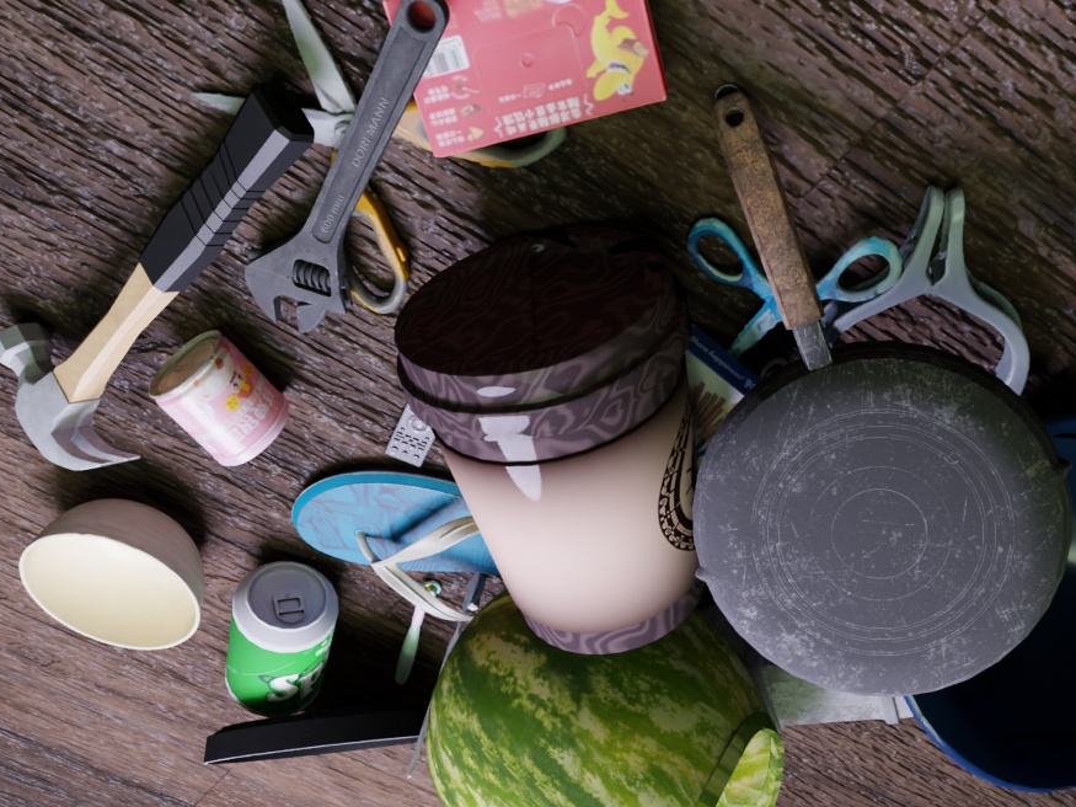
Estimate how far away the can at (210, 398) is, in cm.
80.0
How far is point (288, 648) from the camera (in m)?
0.943
